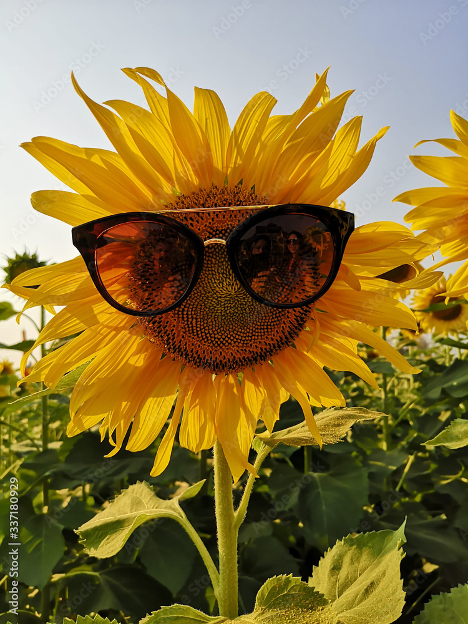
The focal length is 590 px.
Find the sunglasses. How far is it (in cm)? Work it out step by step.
Location: (184, 239)
Edge pixels: (84, 259), (344, 246)
Size in pixels = √((344 - 84)² + (259 - 246)²) = 260 px
Actual size ≈ 12.8 cm
Depth = focal length × actual size / size in pixels = 590 × 12.8 / 260 = 29.0 cm
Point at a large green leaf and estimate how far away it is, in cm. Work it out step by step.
Location: (130, 517)
Edge pixels: (81, 542), (203, 481)
Size in pixels = √((203 - 81)² + (542 - 481)²) = 136 px
Actual size ≈ 7.6 cm
Depth = focal length × actual size / size in pixels = 590 × 7.6 / 136 = 33.0 cm
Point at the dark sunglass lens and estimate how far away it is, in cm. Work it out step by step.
Location: (145, 264)
Edge pixels: (95, 252), (190, 277)
Size in pixels = √((190 - 95)² + (277 - 252)²) = 98 px
Actual size ≈ 4.9 cm
Depth = focal length × actual size / size in pixels = 590 × 4.9 / 98 = 29.5 cm
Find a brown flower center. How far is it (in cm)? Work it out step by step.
Location: (221, 298)
Edge pixels: (212, 186), (229, 371)
Size in pixels = √((229 - 212)² + (371 - 186)²) = 186 px
Actual size ≈ 9.9 cm
Depth = focal length × actual size / size in pixels = 590 × 9.9 / 186 = 31.4 cm
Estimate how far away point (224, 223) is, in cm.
29.5
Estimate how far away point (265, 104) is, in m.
0.288
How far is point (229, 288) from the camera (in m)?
0.305
